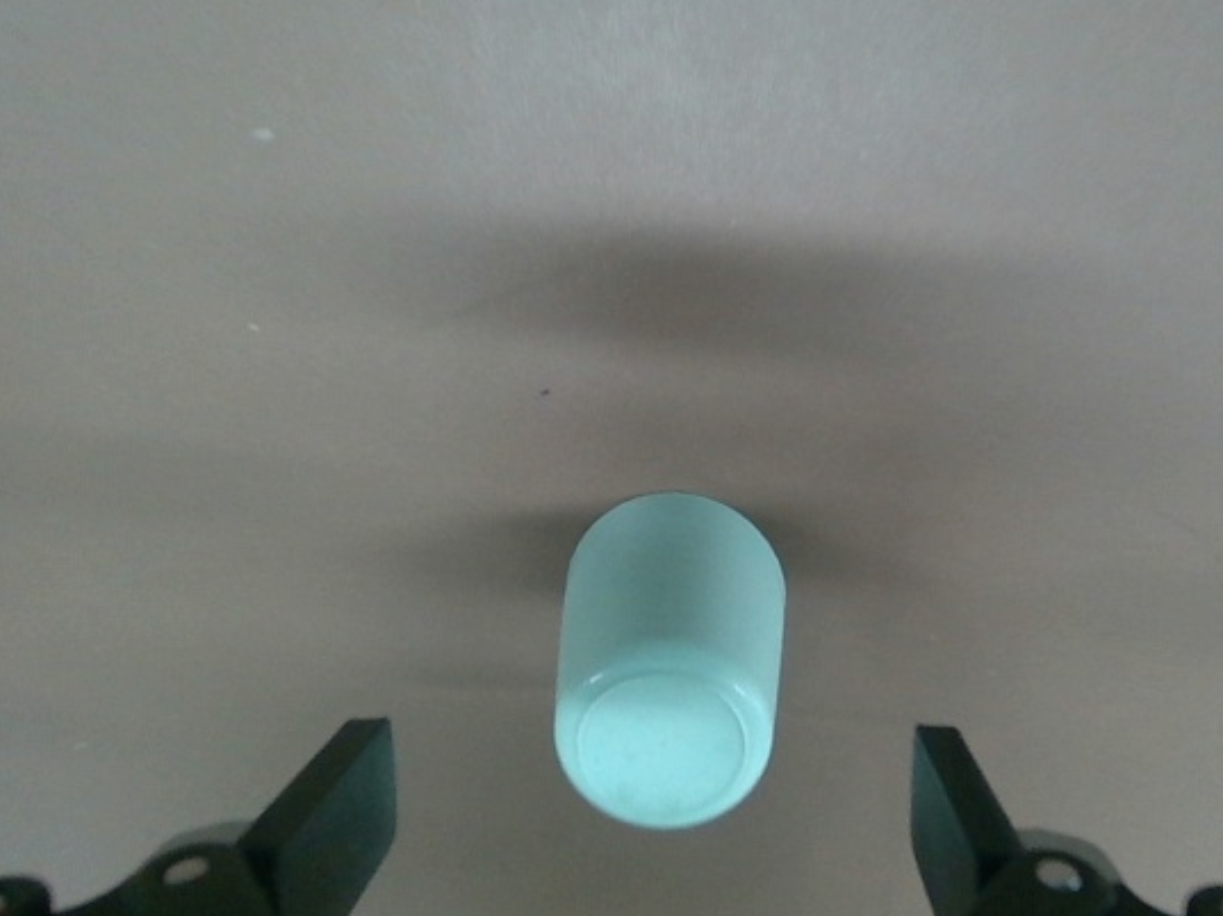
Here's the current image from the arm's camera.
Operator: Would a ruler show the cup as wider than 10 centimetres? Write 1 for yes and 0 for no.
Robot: 0
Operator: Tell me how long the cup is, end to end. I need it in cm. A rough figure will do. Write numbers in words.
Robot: Ten centimetres.
